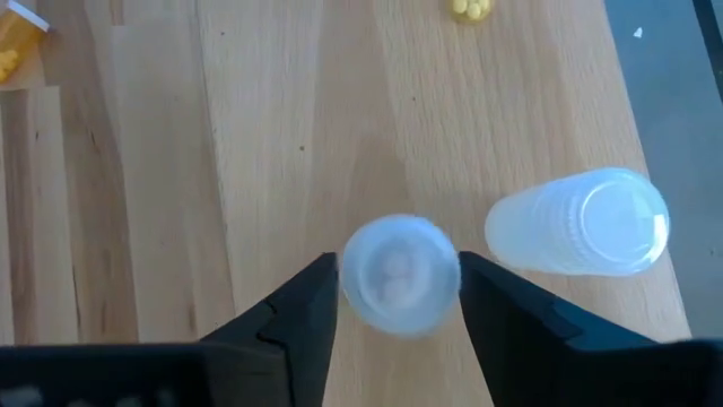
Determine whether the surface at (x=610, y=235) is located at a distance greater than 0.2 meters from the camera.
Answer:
no
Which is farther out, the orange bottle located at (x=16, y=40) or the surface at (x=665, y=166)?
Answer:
surface at (x=665, y=166)
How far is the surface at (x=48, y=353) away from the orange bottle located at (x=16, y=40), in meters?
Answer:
0.380
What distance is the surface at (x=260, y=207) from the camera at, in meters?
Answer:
0.155
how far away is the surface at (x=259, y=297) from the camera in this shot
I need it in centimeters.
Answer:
15.1
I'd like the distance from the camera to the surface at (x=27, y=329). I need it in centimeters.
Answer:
27.3
